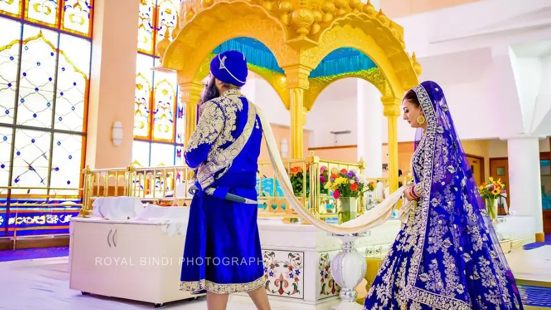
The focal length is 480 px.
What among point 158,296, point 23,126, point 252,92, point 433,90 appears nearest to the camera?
point 433,90

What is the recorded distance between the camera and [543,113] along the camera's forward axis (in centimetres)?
1004

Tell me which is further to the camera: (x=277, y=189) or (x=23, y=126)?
(x=23, y=126)

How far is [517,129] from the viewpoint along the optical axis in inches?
407

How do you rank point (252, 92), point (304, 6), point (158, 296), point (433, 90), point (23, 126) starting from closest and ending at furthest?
1. point (433, 90)
2. point (158, 296)
3. point (304, 6)
4. point (23, 126)
5. point (252, 92)

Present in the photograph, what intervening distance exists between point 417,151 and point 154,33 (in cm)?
1032

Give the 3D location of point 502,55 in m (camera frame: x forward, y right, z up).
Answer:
(9.55, 4.65, 2.03)

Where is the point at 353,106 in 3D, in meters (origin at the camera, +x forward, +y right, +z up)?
(14.32, 2.35, 1.46)

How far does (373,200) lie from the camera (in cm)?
555

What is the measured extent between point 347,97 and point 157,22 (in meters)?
5.79

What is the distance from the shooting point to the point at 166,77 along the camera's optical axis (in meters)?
12.2

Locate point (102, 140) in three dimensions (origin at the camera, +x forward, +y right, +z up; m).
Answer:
(10.33, -3.56, 0.31)

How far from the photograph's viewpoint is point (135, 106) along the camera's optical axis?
11355mm

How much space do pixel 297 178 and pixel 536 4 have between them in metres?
7.28

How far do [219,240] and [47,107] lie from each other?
334 inches

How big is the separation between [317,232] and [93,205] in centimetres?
215

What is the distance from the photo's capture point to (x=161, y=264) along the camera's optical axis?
3.94 m

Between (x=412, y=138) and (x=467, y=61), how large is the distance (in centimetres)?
237

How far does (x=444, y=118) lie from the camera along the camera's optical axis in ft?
9.11

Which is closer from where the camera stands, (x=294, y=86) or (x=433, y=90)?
(x=433, y=90)

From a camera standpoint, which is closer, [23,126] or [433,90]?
[433,90]

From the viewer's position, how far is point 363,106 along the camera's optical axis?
9.29 metres

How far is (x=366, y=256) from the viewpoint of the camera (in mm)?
4493
